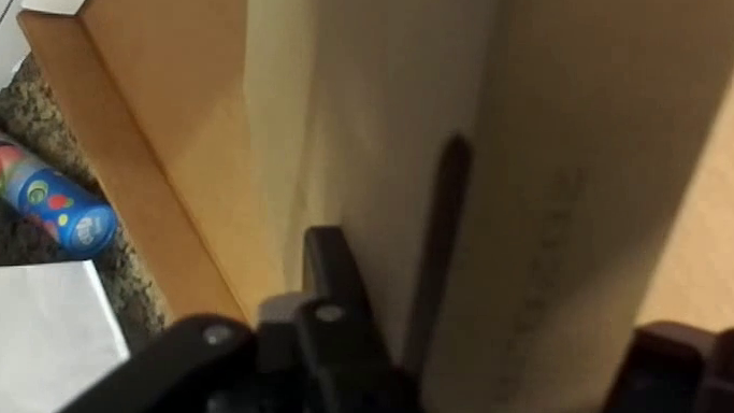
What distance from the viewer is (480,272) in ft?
0.299

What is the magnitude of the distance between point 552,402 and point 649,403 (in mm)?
11

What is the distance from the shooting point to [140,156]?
42.6cm

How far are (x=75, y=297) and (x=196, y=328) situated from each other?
1.020ft

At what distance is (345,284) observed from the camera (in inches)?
5.50

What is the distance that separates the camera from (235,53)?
37.8 centimetres

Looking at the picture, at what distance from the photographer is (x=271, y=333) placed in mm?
129

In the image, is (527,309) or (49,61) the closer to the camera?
(527,309)

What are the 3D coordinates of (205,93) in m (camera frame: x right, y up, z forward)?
(-0.082, 0.058, 0.392)

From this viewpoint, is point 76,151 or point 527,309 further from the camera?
point 76,151

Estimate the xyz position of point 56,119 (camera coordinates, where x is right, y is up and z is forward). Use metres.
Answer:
(-0.193, 0.054, 0.469)

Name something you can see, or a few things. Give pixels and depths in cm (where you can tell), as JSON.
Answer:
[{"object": "slim brown cardboard box", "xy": [594, 91]}, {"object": "blue fruit-print can", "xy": [15, 183], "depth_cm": 44.8}]

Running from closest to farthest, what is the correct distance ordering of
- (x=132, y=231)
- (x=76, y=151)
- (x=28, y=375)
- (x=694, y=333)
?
(x=694, y=333), (x=28, y=375), (x=132, y=231), (x=76, y=151)

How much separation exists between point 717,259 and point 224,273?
228 mm

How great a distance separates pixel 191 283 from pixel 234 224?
0.153 feet

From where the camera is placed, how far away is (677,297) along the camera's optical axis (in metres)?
0.288

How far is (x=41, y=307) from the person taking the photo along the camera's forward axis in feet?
1.258

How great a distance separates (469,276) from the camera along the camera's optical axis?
0.301ft
